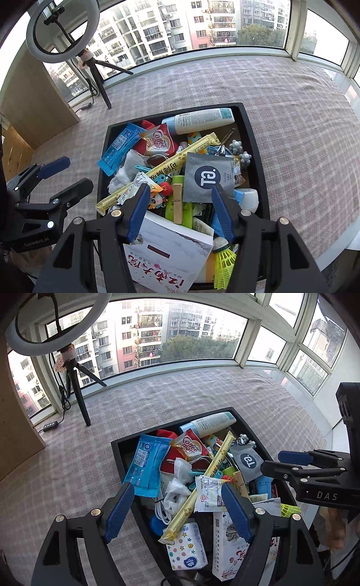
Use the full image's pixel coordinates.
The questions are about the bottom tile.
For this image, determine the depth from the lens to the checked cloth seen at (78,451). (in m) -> It's 0.287 m away.
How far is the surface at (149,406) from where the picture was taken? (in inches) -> 15.5 in, roughly.
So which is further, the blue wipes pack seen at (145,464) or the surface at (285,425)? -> The surface at (285,425) is more distant.
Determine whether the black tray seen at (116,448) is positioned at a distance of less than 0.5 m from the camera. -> Yes
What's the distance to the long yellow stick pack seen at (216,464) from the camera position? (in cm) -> I'd say 23.1 cm.
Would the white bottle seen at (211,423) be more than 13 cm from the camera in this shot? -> Yes
